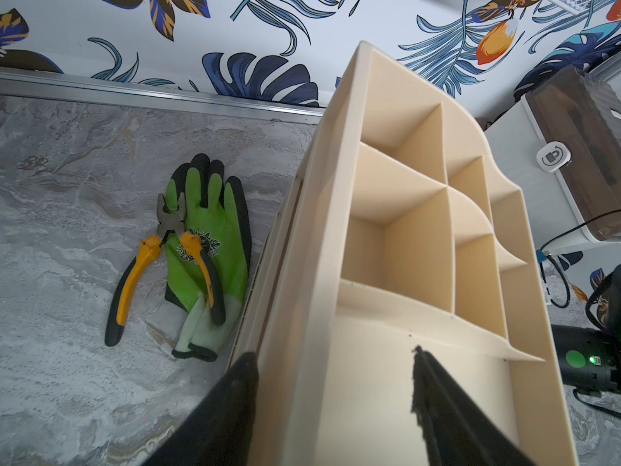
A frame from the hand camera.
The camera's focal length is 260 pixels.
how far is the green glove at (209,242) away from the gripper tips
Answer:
0.276 metres away.
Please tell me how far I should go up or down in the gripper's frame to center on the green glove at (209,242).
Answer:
Move the gripper 0.079 metres down.
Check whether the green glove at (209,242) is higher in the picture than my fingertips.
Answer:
Yes.
